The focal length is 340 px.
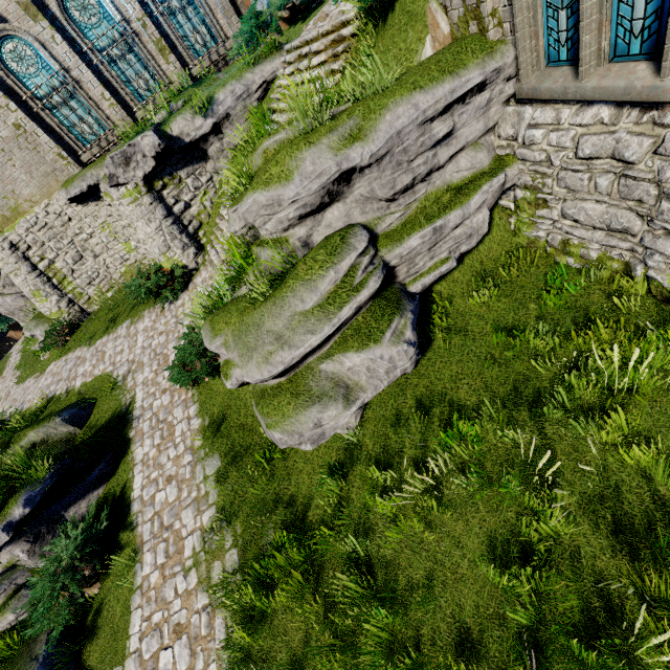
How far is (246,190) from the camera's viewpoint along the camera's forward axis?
21.2 ft

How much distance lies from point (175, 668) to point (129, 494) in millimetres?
3730

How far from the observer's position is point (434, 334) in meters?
6.84

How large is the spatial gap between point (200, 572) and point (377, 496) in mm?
3437

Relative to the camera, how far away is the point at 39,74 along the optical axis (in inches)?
505

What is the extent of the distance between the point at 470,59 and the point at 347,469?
699 centimetres

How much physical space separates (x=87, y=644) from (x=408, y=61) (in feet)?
41.0

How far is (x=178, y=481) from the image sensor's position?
287 inches

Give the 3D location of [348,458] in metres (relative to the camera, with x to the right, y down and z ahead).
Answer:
(0.24, 2.25, 6.14)

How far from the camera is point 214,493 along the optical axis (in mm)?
6691

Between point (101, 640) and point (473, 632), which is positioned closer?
point (473, 632)

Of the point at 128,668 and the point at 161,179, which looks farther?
the point at 161,179

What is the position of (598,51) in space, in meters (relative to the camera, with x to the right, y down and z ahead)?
(3.46, -3.72, 4.41)

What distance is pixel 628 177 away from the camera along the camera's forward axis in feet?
15.3

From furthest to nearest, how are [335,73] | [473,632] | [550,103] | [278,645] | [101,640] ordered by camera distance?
[335,73], [101,640], [550,103], [278,645], [473,632]

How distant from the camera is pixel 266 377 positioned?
5.31 meters

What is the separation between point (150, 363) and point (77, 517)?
4.34 metres

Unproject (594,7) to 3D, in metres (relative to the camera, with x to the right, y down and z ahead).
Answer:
(3.15, -3.97, 4.07)

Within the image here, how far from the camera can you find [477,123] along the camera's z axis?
5.82 m

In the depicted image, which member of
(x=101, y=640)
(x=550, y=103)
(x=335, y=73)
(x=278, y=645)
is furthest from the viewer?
(x=335, y=73)

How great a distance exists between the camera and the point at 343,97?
20.6 ft

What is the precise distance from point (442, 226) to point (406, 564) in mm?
5333

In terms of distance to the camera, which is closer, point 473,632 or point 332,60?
point 473,632
